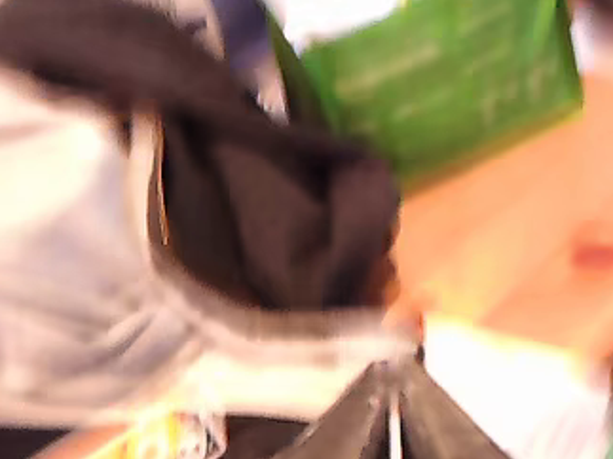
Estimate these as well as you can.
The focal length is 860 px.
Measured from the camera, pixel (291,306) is 17in away.
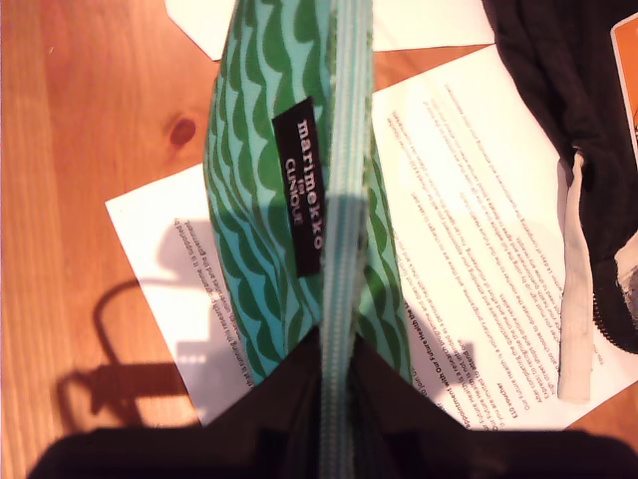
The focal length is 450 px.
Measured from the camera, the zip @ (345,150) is 4in away.
